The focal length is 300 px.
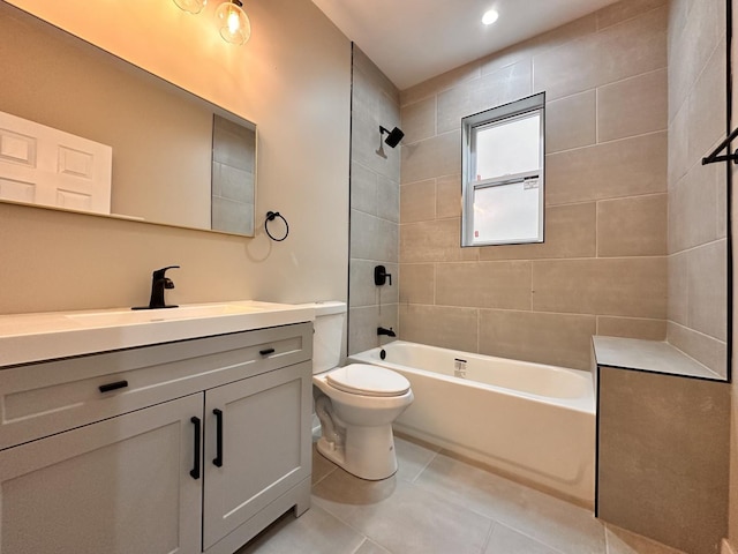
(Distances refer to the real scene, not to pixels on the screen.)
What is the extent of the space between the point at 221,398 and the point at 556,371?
6.55 ft

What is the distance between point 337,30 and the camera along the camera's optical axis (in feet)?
6.98

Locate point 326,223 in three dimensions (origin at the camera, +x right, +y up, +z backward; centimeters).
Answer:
(-30, 38, -207)

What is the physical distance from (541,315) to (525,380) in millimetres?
468

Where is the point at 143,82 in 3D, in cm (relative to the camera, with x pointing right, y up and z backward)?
(-94, 81, -123)

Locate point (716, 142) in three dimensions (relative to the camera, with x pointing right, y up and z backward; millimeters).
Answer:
(1410, 545, -1199)

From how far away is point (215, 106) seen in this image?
1.45 metres

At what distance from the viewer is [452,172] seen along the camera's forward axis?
98.0 inches

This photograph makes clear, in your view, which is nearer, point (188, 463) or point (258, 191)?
point (188, 463)

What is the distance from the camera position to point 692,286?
1.39 meters

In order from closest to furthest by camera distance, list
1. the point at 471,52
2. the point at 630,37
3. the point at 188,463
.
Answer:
1. the point at 188,463
2. the point at 630,37
3. the point at 471,52

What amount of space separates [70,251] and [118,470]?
77 cm

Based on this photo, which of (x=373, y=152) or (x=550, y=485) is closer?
(x=550, y=485)

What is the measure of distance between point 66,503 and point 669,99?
10.1 feet

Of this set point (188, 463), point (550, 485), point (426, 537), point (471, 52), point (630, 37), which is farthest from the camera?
point (471, 52)

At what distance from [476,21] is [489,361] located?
94.1 inches

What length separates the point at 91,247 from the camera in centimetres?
109

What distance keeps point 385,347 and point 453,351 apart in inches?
22.0

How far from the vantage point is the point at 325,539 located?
1186mm

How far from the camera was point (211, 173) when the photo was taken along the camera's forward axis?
1453 mm

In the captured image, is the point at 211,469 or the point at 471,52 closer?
the point at 211,469

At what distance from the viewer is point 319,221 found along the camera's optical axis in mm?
2021

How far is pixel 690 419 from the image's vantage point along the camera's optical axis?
1.17 m
